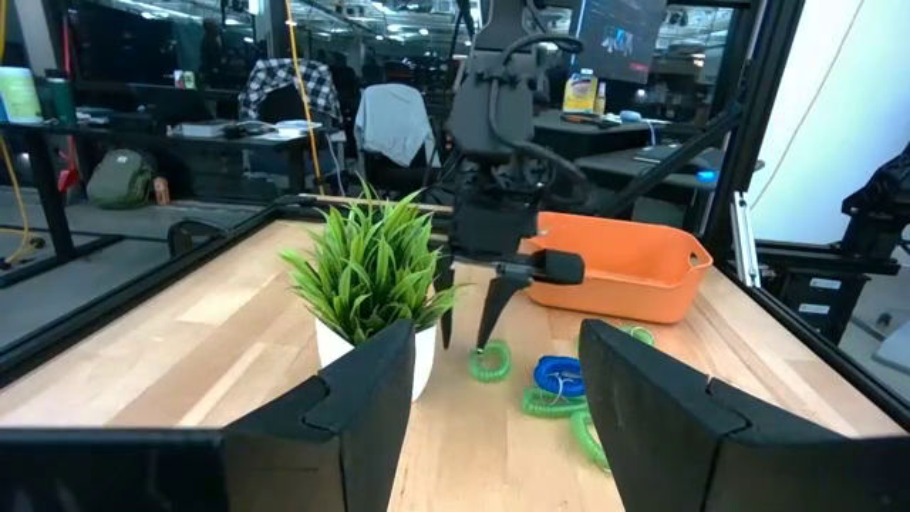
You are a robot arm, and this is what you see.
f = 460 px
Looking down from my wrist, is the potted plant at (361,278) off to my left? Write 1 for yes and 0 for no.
1
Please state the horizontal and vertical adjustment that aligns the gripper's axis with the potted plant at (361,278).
72 millimetres to the left, then 54 millimetres down
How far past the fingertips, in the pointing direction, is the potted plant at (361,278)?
173 millimetres
